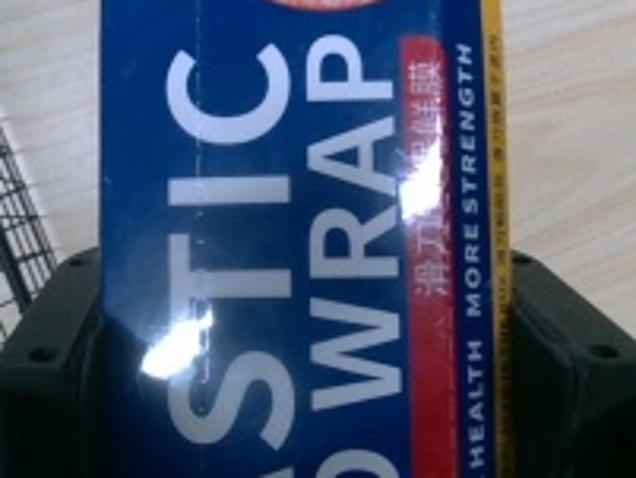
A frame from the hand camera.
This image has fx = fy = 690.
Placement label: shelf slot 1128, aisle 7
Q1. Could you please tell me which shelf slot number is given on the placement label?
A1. The shelf slot given is 1128.

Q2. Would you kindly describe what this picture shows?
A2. A blue box printed with large white letters and a red strip is seen up close between two dark gripper jaws, with a pale wood-grain surface and part of a black wire grid behind it.

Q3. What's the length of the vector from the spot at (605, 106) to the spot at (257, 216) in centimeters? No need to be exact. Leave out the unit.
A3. 26

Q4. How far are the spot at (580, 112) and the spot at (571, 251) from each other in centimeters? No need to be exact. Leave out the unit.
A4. 6

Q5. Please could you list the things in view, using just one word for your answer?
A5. Box, gripper, grid, surface

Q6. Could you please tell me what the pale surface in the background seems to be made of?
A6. Wood or wood-look laminate

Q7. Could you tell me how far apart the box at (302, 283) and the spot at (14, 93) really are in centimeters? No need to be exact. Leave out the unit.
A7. 21

